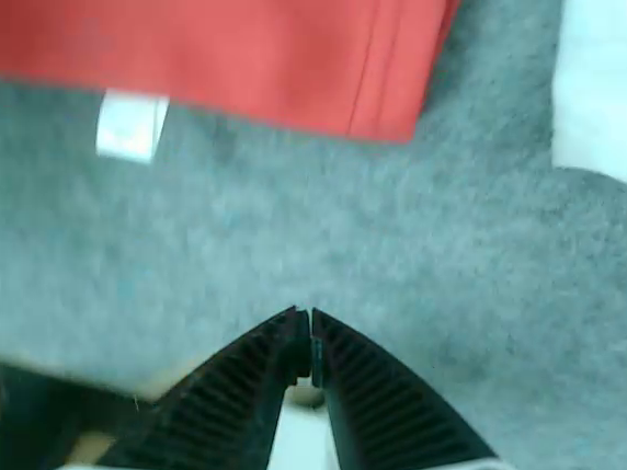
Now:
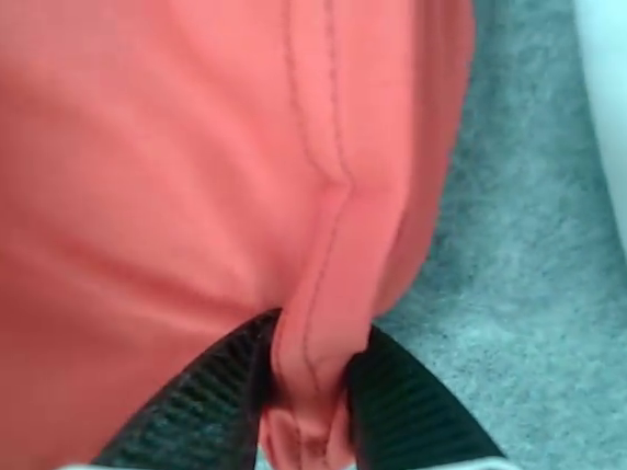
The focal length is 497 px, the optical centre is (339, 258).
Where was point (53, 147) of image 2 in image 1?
out of view
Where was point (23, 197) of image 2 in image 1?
out of view
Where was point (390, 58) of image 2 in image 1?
out of view
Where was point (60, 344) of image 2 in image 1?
out of view
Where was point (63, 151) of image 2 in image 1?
out of view
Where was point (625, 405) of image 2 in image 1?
[516, 164]
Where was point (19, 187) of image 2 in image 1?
out of view
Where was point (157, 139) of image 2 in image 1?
out of view
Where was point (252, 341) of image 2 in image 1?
on the gripper
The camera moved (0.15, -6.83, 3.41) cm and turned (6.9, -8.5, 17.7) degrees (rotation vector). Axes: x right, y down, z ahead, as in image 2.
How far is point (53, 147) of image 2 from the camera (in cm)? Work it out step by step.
In image 1: out of view, so can't triangulate
Depth ~ 11.2 cm
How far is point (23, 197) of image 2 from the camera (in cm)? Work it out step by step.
In image 1: out of view, so can't triangulate
Depth ~ 11.8 cm
